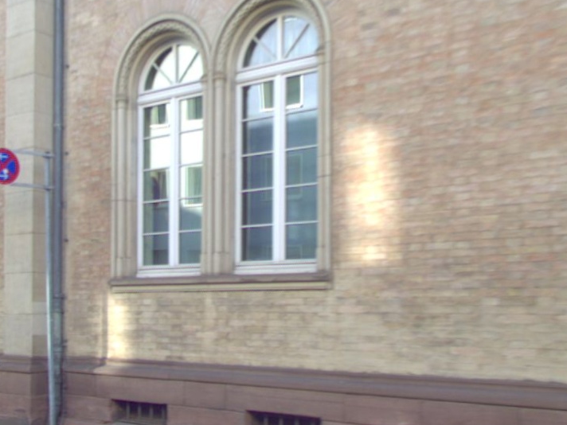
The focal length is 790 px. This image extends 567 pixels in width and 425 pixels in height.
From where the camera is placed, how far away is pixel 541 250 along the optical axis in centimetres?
634

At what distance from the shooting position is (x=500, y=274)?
6.47m

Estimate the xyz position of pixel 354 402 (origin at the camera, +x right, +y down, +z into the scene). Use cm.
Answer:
(61, 160, 691)

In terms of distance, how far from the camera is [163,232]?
30.4 feet

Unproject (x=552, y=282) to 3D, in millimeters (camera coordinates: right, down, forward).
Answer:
(1997, 527, 6263)

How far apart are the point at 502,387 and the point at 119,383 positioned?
4076 mm

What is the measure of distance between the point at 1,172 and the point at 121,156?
1.32 metres

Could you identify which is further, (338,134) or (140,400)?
(140,400)

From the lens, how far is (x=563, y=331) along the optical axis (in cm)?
619

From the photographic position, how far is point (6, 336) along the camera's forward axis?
9.05 metres

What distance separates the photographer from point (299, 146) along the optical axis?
7.85 metres

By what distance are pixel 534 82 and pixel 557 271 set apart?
144 centimetres

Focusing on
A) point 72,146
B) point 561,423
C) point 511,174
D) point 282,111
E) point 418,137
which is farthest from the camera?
point 72,146

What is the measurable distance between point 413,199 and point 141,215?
3353 mm

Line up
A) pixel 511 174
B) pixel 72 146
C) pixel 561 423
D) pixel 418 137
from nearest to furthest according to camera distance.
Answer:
pixel 561 423
pixel 511 174
pixel 418 137
pixel 72 146

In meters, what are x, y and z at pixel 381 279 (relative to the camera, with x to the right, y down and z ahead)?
(0.83, 0.57, 7.02)

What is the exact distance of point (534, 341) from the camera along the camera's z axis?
20.7ft

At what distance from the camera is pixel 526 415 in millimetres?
6170

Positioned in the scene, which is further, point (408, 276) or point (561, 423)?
point (408, 276)

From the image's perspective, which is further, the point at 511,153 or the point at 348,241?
the point at 348,241

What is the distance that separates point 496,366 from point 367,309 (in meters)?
1.20

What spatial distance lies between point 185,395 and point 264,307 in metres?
1.28

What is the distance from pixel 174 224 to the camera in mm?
8608
